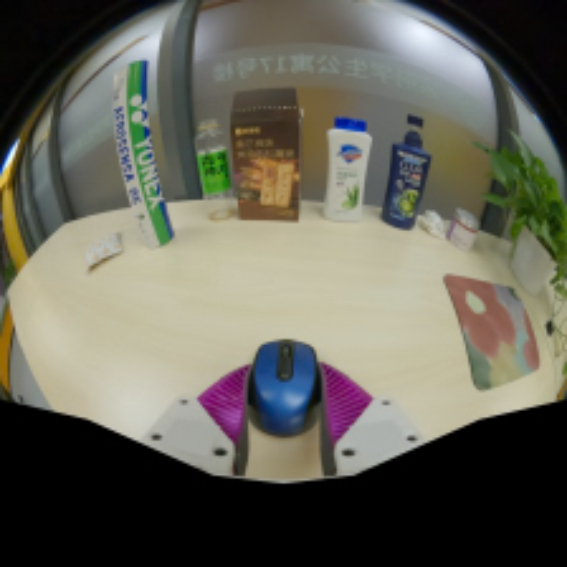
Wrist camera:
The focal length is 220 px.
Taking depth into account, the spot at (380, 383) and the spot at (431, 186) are 0.565 m apart.
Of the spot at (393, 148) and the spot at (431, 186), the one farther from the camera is the spot at (431, 186).
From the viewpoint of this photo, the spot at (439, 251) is 0.346 m away.
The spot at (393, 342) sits 0.220 m from the camera.
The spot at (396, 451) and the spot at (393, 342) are 0.184 m apart.
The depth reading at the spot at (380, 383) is 0.188 m.
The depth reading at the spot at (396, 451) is 0.055 m.
